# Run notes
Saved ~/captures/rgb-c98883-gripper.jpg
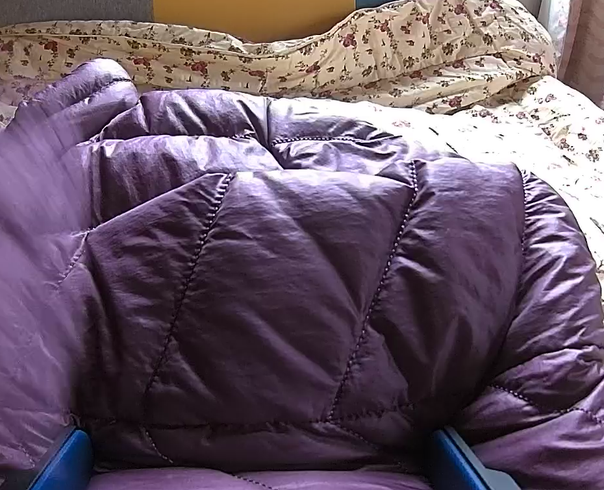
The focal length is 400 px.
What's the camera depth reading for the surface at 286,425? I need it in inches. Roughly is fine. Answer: 3 inches.
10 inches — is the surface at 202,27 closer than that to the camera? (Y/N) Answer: N.
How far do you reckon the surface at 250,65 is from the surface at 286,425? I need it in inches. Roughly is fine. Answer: 25 inches.
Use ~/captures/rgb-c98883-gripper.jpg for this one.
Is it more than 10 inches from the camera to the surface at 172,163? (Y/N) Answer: N.
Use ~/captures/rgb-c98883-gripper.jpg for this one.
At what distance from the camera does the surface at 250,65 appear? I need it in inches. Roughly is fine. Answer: 25 inches.
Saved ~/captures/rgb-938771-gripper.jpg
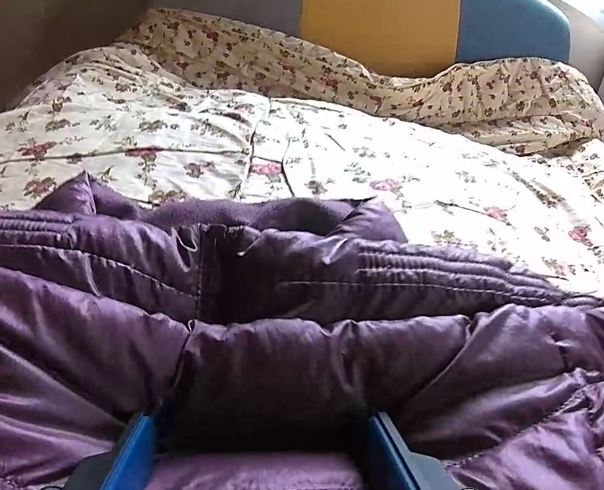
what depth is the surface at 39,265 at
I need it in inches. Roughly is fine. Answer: 4 inches.
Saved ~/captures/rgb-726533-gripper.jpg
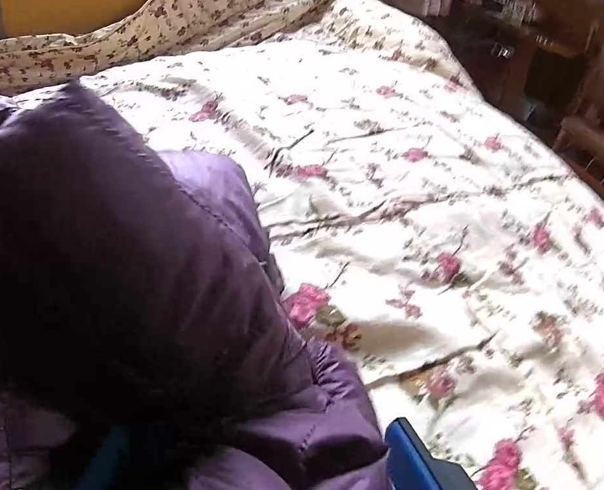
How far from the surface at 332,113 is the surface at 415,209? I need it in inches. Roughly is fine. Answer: 5 inches.
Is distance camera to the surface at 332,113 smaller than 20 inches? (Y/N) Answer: Y.
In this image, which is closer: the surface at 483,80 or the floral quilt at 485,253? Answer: The floral quilt at 485,253.
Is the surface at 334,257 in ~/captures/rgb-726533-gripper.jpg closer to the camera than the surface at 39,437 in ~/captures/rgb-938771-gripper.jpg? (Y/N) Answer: N.
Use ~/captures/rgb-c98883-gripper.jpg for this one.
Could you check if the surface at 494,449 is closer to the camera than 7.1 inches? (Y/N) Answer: Y.
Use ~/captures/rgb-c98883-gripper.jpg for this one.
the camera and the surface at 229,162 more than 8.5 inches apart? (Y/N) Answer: N.
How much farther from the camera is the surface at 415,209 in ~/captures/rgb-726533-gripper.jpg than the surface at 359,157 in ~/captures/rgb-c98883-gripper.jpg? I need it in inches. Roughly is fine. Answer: 3 inches.
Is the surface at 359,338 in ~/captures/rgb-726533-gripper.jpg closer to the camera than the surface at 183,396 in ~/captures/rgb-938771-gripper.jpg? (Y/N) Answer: N.
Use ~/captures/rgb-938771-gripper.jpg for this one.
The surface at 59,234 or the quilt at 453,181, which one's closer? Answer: The surface at 59,234.
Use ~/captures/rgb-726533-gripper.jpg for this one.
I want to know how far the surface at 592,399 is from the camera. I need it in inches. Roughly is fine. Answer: 6 inches.
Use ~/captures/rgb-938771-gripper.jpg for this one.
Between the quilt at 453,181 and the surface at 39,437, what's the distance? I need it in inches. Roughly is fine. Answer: 14 inches.
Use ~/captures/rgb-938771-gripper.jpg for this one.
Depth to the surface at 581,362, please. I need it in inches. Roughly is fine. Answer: 5 inches.
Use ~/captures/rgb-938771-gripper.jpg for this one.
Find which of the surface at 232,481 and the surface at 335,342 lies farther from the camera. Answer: The surface at 335,342.
